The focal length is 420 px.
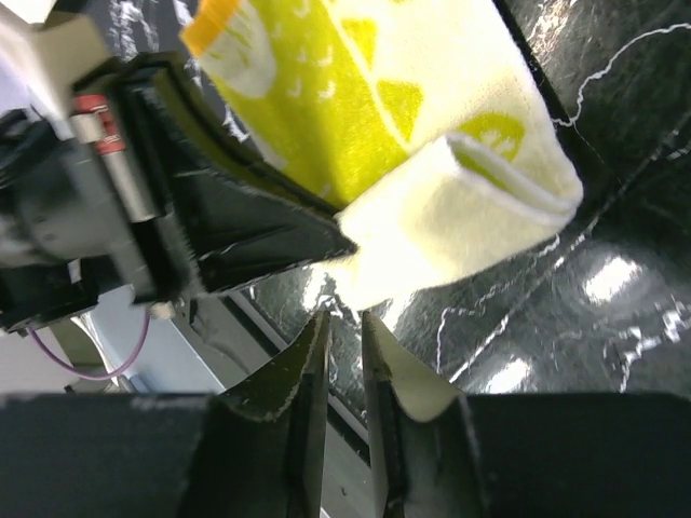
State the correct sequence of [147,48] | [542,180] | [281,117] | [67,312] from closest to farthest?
[542,180] < [281,117] < [147,48] < [67,312]

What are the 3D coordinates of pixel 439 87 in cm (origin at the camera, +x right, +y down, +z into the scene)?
(3.5, -6.8, 16.2)

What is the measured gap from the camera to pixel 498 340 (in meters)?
0.202

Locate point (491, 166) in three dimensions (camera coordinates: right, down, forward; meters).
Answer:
(0.051, -0.035, 0.153)

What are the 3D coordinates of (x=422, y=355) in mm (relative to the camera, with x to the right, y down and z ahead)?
(41, 52, 240)

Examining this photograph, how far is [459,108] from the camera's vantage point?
0.526 ft

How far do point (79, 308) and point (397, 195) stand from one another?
36.0 cm

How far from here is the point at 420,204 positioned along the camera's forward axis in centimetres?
17.0

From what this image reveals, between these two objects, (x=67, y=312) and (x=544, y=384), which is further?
(x=67, y=312)

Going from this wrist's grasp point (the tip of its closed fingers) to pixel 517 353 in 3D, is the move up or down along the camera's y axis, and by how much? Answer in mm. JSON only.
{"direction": "down", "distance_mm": 23}

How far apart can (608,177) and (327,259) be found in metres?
0.127

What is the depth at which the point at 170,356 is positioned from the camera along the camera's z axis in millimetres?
559

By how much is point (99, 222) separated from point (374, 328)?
12.2cm

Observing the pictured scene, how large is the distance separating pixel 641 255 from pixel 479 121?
0.244ft

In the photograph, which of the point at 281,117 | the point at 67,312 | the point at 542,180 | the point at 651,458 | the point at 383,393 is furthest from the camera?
the point at 67,312

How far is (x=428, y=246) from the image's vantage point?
177 mm

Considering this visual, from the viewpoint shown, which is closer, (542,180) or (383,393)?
(383,393)

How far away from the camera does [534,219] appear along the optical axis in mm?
146

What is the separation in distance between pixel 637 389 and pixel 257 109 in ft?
0.714

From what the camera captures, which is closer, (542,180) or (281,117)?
(542,180)

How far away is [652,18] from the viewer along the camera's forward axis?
0.402ft

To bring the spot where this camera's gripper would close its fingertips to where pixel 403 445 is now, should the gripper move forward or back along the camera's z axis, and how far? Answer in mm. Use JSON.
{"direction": "back", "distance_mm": 101}

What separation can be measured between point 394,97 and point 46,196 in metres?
0.143

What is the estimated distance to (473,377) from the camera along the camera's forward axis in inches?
8.67

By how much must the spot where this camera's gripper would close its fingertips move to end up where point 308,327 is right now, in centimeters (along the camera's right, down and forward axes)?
(-1.0, -0.1, -2.5)

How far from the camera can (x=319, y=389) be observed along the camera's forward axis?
0.298 feet

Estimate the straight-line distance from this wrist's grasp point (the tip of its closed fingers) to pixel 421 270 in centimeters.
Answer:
5.3
